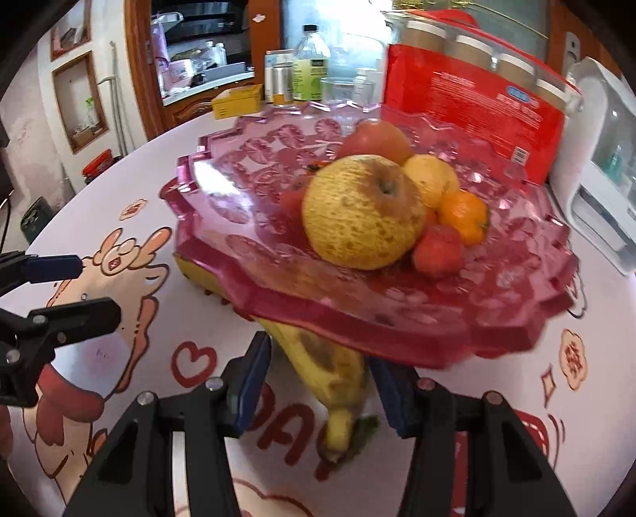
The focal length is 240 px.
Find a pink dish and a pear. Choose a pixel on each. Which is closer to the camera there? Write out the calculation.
Pink dish: at (223, 187), depth ≈ 14.0 cm
Pear: at (362, 211), depth ≈ 11.0 cm
Comparison: 11.0 < 14.0
Closer: pear
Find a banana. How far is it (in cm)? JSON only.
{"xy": [330, 370], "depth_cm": 9.6}
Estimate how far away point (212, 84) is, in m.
0.998
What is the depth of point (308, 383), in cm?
9.9
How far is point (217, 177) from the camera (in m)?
0.140
